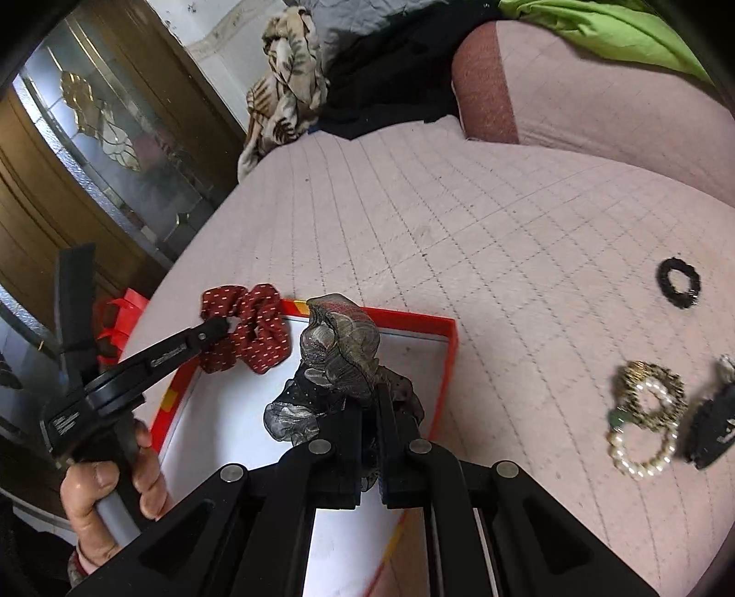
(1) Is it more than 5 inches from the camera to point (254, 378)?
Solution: Yes
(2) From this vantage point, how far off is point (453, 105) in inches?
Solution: 15.3 inches
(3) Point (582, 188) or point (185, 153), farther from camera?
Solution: Point (185, 153)
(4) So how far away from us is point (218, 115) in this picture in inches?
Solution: 30.1 inches
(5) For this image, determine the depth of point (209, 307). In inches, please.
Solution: 9.1 inches
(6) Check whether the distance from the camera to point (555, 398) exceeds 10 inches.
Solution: No
